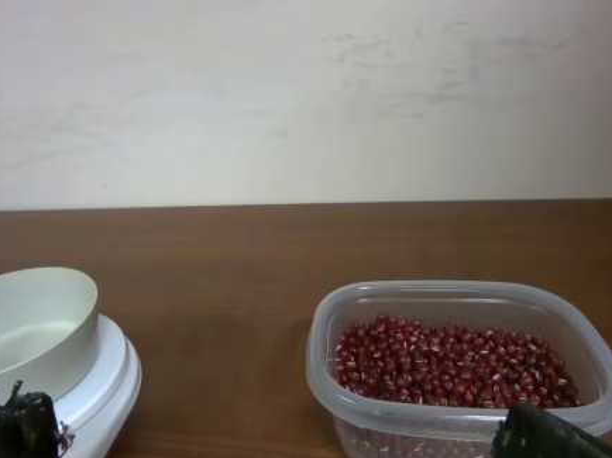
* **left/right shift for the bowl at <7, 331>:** 8.1 in to the left
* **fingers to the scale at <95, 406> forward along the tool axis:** 5.8 in
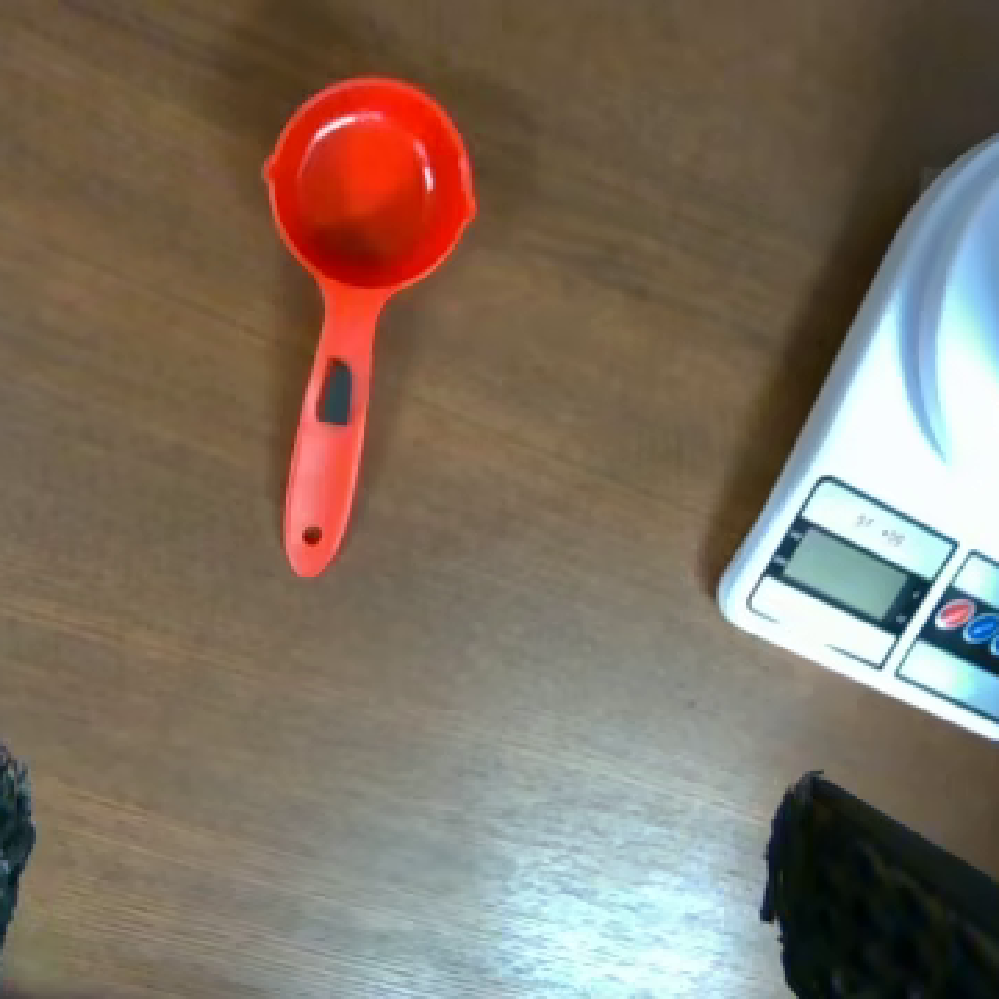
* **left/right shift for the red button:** 8.1 in to the right
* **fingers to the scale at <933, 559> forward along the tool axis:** 8.6 in
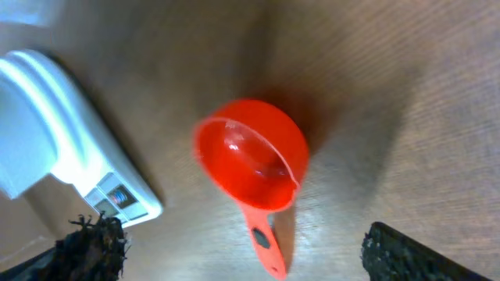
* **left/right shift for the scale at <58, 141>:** 7.2 in to the left
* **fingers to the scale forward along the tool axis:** 5.7 in
